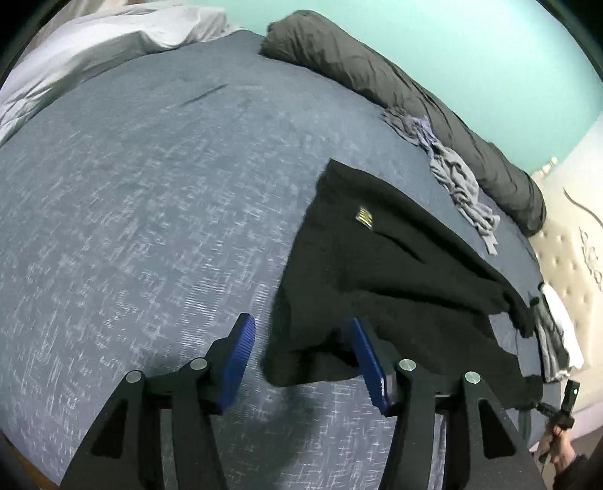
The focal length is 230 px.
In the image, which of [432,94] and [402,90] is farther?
[432,94]

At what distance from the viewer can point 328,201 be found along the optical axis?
304 millimetres

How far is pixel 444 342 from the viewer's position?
0.264 metres

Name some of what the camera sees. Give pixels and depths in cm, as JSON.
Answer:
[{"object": "blue bedspread", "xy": [150, 188], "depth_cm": 20.4}, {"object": "black trousers", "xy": [384, 271], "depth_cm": 26.9}]

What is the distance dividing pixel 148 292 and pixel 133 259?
0.035 meters

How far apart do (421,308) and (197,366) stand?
28.3 cm

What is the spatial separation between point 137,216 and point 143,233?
22 mm

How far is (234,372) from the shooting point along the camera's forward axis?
0.080 meters

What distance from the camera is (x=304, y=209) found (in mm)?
286

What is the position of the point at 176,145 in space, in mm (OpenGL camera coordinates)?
(-167, 147, -249)

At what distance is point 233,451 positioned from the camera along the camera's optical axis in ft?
0.408

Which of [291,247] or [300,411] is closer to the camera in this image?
[300,411]

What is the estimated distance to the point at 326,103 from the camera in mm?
538

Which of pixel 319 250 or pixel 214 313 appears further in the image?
pixel 319 250

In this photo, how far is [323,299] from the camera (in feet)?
0.735

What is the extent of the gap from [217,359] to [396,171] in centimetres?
52.8

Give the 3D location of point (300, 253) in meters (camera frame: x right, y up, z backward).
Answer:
(-0.002, 0.003, -0.245)

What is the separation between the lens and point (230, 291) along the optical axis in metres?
0.195
